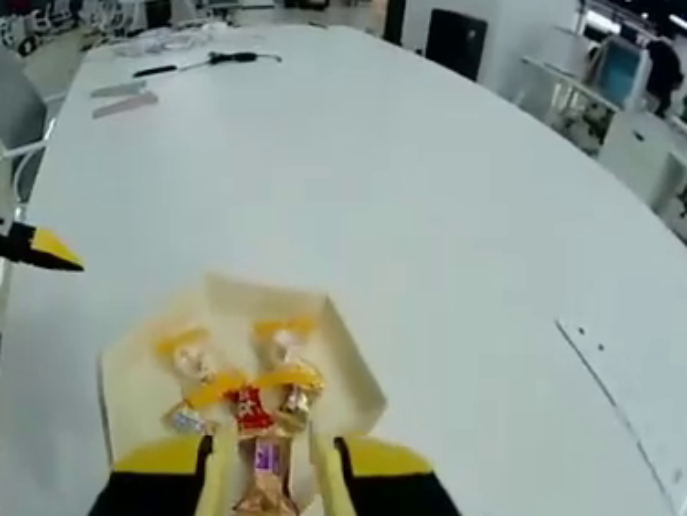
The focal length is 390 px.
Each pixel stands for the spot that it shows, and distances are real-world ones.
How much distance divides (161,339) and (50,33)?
6901 millimetres

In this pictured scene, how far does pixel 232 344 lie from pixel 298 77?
2.541 ft

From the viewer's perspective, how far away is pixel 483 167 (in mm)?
646

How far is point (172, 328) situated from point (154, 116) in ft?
1.750

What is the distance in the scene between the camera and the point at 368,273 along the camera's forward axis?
0.409 m

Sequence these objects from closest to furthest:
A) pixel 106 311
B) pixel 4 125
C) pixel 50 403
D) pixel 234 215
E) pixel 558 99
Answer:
pixel 50 403, pixel 106 311, pixel 234 215, pixel 4 125, pixel 558 99

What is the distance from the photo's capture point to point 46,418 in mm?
226

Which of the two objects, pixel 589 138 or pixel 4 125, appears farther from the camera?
pixel 589 138

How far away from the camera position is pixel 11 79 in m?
0.929

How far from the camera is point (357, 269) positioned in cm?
41.2

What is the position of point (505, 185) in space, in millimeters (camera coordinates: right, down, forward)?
(280, -122, 610)

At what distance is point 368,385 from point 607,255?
0.494m

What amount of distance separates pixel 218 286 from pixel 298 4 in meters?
6.381

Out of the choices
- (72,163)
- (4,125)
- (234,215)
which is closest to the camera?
(234,215)

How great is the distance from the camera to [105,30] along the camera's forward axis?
13.229 feet

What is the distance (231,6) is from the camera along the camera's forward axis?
4600 millimetres

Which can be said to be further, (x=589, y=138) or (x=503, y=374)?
(x=589, y=138)

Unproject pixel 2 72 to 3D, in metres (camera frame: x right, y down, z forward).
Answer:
(-1.225, -0.729, 0.878)

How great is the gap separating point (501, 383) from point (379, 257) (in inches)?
7.56

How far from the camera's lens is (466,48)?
229.6 cm

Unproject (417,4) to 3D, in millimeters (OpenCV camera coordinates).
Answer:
(697, -2064, 2633)

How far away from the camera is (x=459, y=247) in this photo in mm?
466
